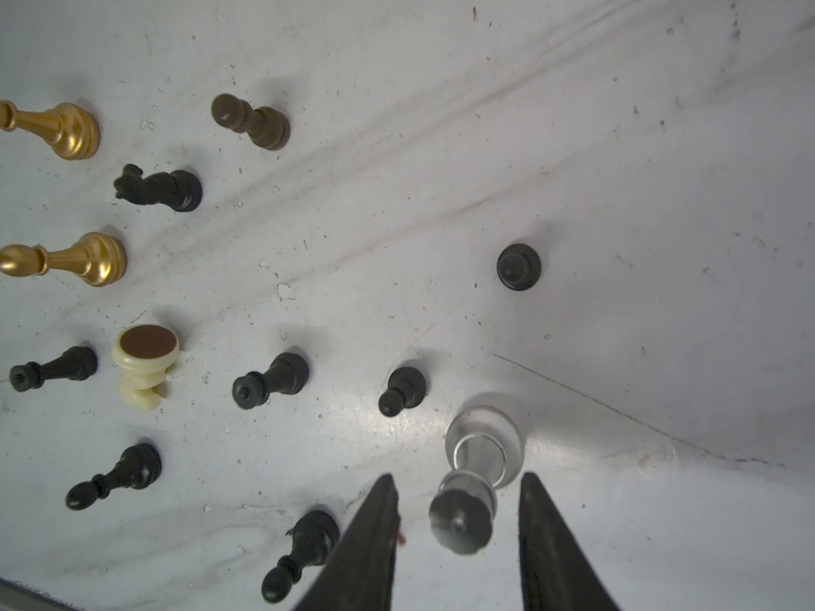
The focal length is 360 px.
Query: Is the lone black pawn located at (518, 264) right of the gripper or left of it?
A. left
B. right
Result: B
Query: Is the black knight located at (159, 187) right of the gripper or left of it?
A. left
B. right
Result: A
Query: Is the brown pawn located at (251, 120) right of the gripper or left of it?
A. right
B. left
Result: B
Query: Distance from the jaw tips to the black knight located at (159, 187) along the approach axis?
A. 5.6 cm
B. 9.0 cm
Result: B
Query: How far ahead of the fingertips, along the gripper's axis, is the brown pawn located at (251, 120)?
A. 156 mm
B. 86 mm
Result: B
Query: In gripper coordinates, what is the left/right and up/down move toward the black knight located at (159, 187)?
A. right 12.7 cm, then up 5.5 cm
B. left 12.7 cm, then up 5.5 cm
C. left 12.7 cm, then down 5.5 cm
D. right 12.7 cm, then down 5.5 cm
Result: B
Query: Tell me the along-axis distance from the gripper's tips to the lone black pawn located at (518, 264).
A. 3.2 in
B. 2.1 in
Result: B
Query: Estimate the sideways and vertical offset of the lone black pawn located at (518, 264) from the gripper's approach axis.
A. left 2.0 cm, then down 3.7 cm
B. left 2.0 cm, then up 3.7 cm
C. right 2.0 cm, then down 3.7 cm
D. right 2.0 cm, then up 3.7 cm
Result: D
